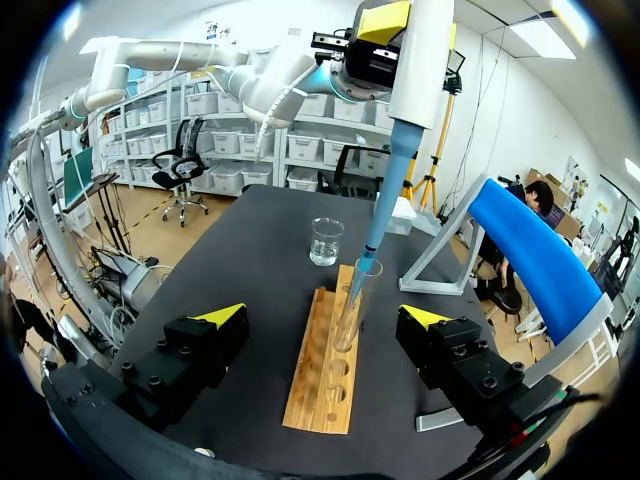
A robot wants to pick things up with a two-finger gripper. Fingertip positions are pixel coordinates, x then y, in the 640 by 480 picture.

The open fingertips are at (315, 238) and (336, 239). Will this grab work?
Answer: No

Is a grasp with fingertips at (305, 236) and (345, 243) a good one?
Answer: Yes

